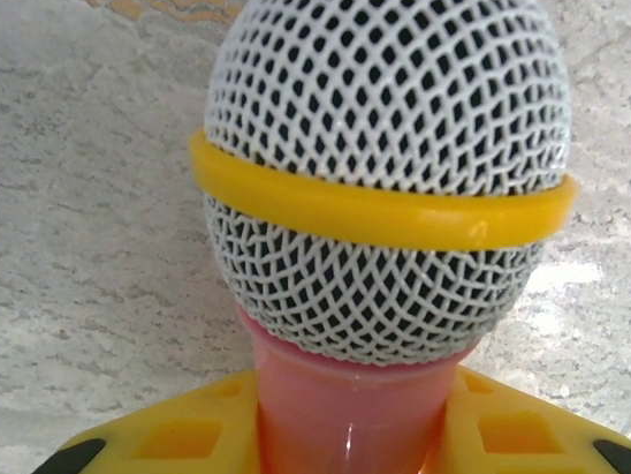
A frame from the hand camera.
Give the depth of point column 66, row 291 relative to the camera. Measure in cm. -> Roughly 9.8 cm.
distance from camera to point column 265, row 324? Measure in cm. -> The camera is 6.3 cm from point column 265, row 324.
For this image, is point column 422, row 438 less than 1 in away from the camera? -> No
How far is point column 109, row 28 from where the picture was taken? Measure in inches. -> I'd estimate 3.3 in.
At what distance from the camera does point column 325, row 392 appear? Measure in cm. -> It's about 6.4 cm away.
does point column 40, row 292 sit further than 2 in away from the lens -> Yes
